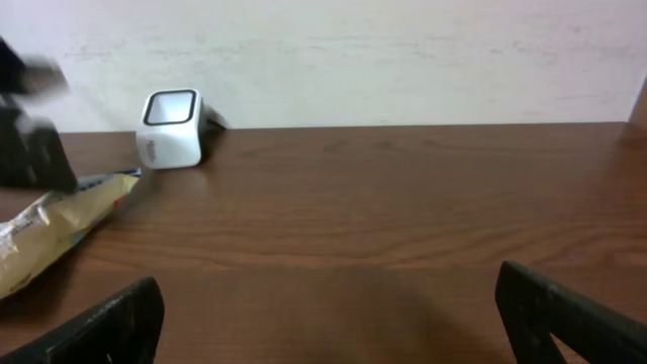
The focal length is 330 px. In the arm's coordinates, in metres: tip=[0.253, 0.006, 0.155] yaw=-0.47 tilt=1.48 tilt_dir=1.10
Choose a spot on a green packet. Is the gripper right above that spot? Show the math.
Green packet: pixel (51, 226)
Where the gripper would land: below the picture
Error right in the picture ≈ -0.261 m
Error up in the picture ≈ 0.182 m
Picture right, in the arm's axes = (cos(yaw), sin(yaw)) = (cos(-0.47), sin(-0.47)) = (0.892, -0.453)
Picture up, in the arm's axes = (-sin(yaw), cos(yaw)) = (0.453, 0.892)
Move = error right * picture right + error up * picture up = -0.261 * (0.892, -0.453) + 0.182 * (0.453, 0.892) = (-0.150, 0.281) m
Target = tip + move = (0.253, 0.006) + (-0.150, 0.281) = (0.103, 0.287) m
Distance to move = sqrt((-0.150)^2 + 0.281^2) = 0.319 m
Lined up (within 0.02 m)? 0.319 >= 0.02, so no
